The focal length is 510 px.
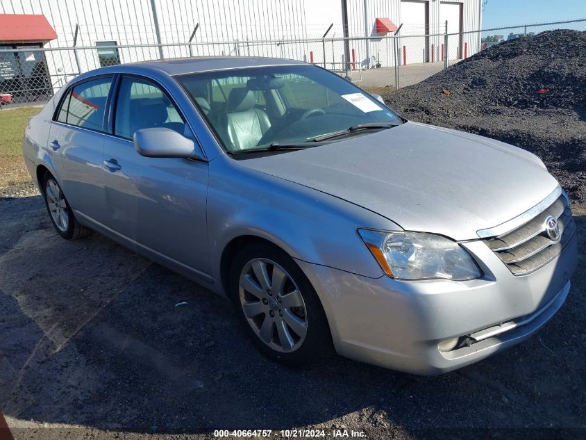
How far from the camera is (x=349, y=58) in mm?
30139

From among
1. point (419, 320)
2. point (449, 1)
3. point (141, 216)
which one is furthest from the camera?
point (449, 1)

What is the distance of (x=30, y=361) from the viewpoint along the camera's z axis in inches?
126

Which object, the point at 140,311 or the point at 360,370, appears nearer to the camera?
the point at 360,370

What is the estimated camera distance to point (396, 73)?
50.1ft

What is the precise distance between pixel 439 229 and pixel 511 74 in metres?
10.9

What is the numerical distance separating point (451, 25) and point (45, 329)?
140ft

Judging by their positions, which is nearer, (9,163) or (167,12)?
(9,163)

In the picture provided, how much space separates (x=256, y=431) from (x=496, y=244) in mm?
1449

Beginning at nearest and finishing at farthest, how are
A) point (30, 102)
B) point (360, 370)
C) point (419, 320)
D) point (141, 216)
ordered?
point (419, 320) → point (360, 370) → point (141, 216) → point (30, 102)

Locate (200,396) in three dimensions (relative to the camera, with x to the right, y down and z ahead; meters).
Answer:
(-0.50, 0.95, 2.73)

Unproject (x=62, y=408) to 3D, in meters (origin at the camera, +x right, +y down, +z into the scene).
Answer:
(-1.24, 1.01, 2.74)

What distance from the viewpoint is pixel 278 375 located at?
113 inches

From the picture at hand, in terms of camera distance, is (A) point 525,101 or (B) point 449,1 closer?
(A) point 525,101

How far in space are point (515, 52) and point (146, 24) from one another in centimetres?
1535

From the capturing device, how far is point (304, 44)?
26.8 metres

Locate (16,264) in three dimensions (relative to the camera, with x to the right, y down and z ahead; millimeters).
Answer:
(-2565, 412, 4713)

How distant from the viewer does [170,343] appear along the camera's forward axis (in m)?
3.26

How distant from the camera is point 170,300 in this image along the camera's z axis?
381 cm

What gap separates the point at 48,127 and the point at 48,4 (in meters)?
17.7

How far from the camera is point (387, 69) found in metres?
24.1

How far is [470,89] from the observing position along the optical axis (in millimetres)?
11677

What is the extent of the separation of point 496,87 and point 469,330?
1031cm
